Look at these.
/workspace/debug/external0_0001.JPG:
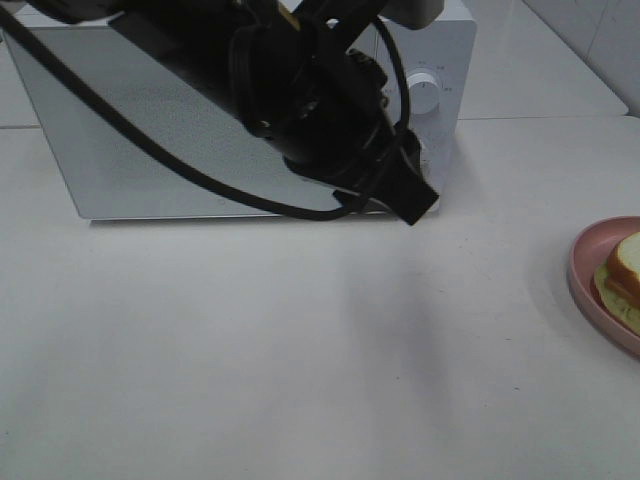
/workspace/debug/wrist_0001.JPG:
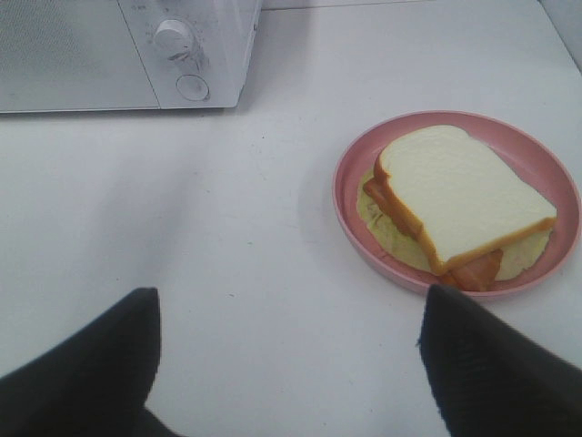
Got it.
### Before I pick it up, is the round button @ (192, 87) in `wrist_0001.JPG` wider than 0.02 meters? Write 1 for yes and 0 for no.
1

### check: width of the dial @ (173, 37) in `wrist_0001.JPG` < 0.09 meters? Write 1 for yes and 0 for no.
1

